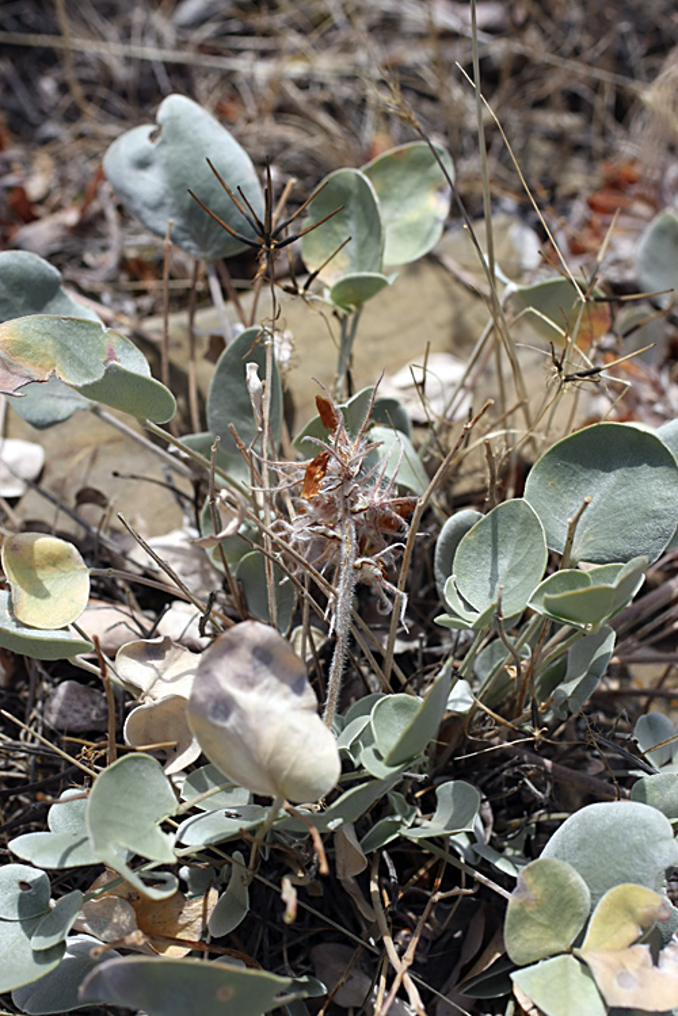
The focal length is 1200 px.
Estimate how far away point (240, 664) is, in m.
0.226
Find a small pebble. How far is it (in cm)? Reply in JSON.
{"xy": [76, 709], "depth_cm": 30.8}
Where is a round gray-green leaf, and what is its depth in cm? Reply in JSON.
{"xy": [179, 170], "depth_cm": 33.4}
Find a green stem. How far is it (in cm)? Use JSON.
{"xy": [342, 617], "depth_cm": 25.7}
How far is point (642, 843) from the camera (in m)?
0.241
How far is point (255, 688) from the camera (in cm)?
22.5
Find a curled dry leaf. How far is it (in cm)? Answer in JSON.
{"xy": [262, 715], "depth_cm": 22.4}
